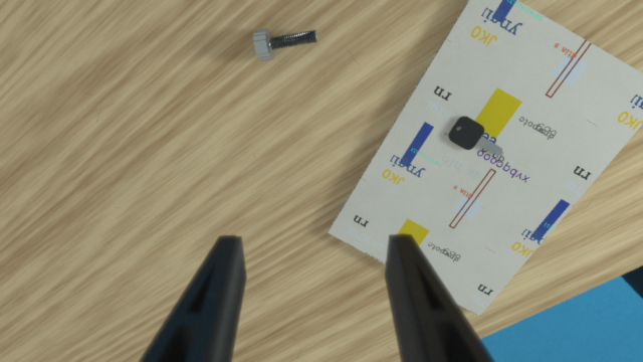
<question>Between the bolt near column 277, row 42 and the spot at column 16, row 168, which is nearer the lens?</question>
<answer>The bolt near column 277, row 42</answer>
<question>Between the spot at column 49, row 207 and the key near column 471, row 136, which is nearer the lens?</question>
<answer>The key near column 471, row 136</answer>
<question>Between the spot at column 169, row 189 and the book near column 521, row 110, which is nearer the lens?</question>
<answer>The book near column 521, row 110</answer>
<question>Would you say the spot at column 601, row 74 lies more than 500 millimeters from where the camera is? Yes or no?</question>
<answer>No</answer>
<question>what depth is the spot at column 160, row 45 at
Report lengths in mm.</question>
<answer>Around 361 millimeters</answer>
<question>Depth of the spot at column 436, row 199 from the viewer? Report lengths in mm.</question>
<answer>Around 361 millimeters</answer>
<question>how far away is the key near column 471, row 136 from the book near column 521, row 110
Report lengths in mm.</question>
<answer>Around 41 millimeters</answer>
<question>How far does the camera sit from the spot at column 298, row 82? Report lengths in mm.</question>
<answer>Around 355 millimeters</answer>
